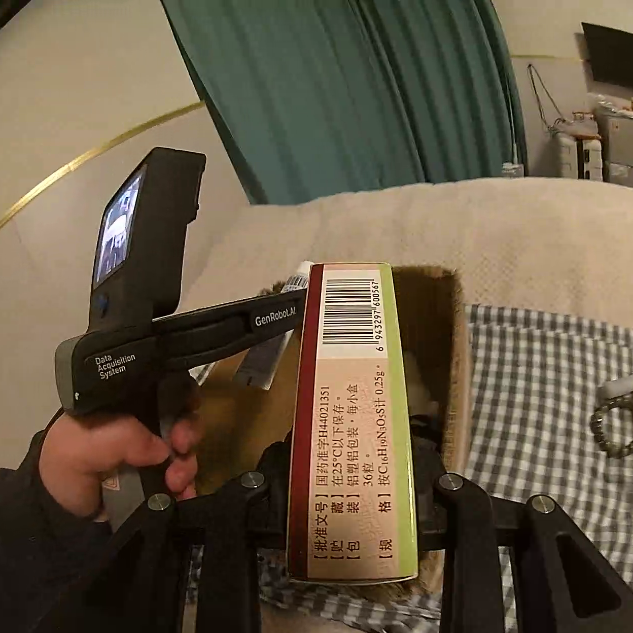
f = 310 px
Question: What does the tall pink-and-green cardboard medicine box measure across? Reply in plain English.
Answer: The width across the tall pink-and-green cardboard medicine box works out to 3.2 cm.

